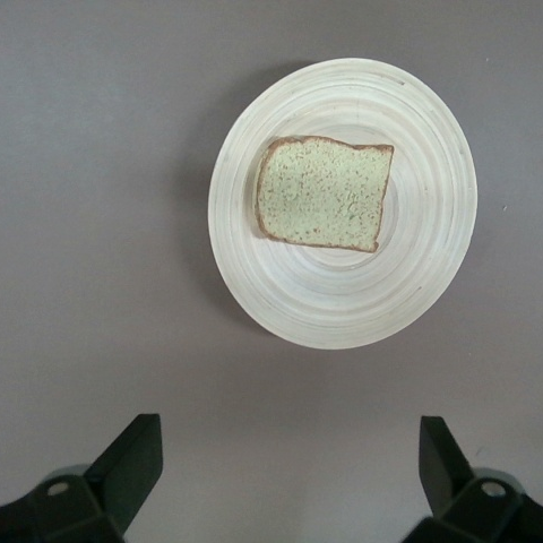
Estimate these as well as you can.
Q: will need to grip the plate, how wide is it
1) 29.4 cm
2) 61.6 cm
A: 1) 29.4 cm
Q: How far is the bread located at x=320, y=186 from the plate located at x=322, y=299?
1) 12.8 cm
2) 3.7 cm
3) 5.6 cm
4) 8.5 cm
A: 1) 12.8 cm
